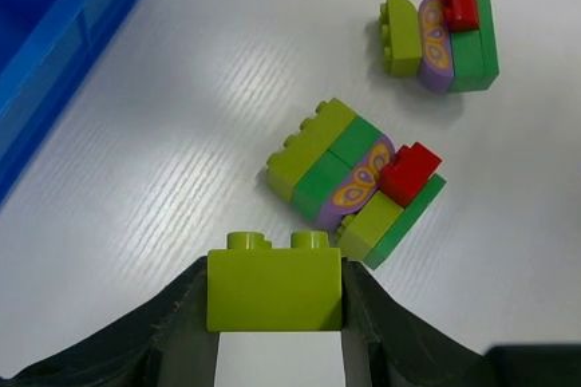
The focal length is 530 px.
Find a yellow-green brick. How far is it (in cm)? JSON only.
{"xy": [362, 230], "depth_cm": 29.8}
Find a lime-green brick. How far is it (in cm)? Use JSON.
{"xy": [264, 288], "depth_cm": 11.9}
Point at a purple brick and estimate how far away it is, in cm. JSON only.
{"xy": [437, 64], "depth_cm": 34.2}
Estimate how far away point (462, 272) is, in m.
0.37
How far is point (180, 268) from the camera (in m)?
0.31
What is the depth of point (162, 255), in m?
0.31
